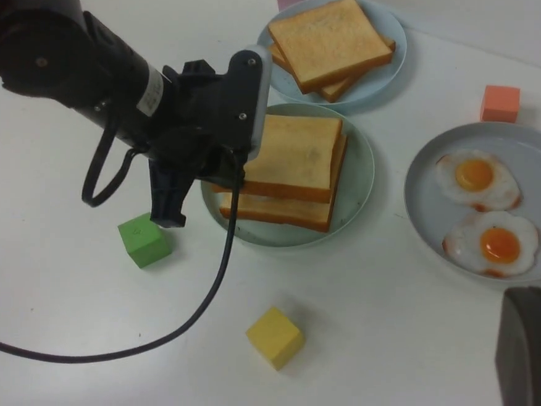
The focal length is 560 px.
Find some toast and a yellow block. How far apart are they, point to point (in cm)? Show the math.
Toast: pixel (327, 40), depth ≈ 67.5 cm
Yellow block: pixel (275, 337), depth ≈ 48.4 cm
Gap in the image plane ≈ 31.2 cm
Depth gap = 67.5 - 48.4 = 19.1 cm
Total distance = sqrt(gap in the image plane^2 + depth gap^2) = sqrt(31.2^2 + 19.1^2) = 36.6 cm
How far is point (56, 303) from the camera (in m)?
0.556
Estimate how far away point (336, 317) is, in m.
0.525
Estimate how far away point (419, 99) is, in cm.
66.1
